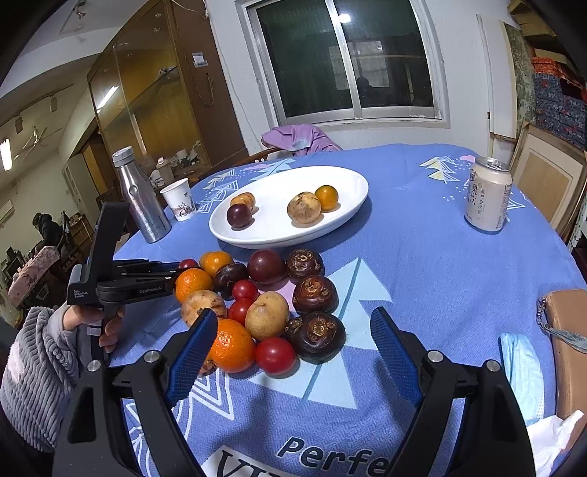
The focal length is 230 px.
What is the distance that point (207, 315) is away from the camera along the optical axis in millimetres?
104

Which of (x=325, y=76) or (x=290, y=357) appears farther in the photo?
(x=325, y=76)

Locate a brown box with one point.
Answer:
(570,327)

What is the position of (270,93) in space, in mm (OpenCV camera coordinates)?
(-171, -1090, 1293)

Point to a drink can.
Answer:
[488, 195]

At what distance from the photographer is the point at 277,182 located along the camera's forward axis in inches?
17.60

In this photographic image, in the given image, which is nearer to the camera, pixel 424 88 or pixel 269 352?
pixel 269 352

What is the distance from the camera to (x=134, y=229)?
155.2cm

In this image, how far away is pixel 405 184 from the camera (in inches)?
14.39

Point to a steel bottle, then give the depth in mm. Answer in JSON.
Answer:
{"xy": [141, 198], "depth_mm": 383}

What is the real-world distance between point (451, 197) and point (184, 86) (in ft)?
4.370

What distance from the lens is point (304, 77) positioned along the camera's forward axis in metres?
1.207

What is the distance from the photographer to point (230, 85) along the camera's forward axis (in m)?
1.209

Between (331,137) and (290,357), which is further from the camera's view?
(331,137)

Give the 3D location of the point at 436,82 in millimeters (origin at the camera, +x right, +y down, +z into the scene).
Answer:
(863, -1025, 888)

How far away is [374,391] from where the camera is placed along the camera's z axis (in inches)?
5.24

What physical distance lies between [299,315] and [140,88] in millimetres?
1722

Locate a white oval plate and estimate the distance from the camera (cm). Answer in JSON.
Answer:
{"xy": [341, 176], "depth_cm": 38.6}

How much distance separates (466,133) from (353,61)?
2.716ft

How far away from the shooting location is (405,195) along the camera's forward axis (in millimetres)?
336

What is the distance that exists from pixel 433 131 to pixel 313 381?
1.452 metres

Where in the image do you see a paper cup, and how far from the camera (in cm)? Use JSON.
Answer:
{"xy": [180, 200], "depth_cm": 45.0}
